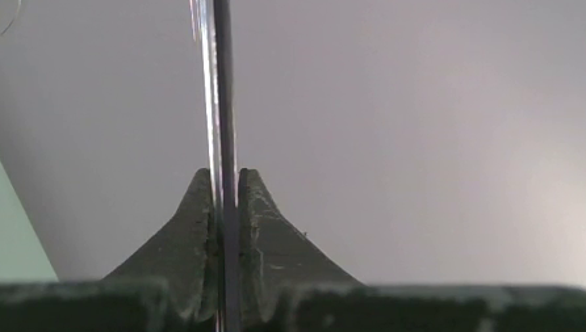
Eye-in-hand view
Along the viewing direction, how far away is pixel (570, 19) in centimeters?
81.3
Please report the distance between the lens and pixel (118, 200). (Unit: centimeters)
84.6
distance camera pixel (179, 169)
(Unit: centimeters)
84.0
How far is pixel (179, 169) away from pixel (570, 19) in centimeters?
60.1
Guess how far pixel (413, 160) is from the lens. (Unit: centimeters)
84.4
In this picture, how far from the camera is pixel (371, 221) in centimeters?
85.9
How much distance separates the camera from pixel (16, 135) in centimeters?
81.9
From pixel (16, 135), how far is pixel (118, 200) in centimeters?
18.4
